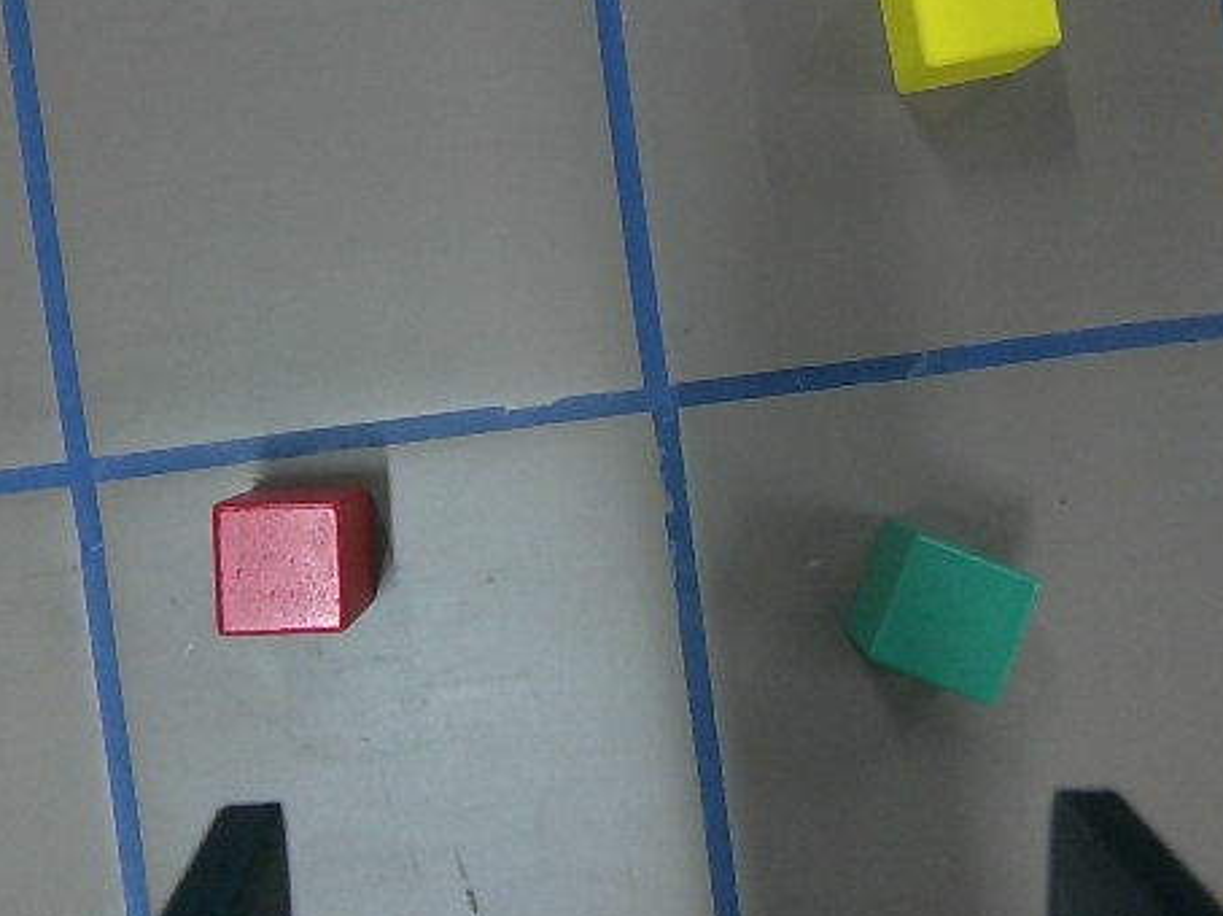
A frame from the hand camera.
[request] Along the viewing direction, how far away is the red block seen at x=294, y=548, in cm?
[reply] Approximately 45.5 cm.
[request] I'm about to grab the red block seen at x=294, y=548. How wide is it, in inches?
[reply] Roughly 2.5 in.
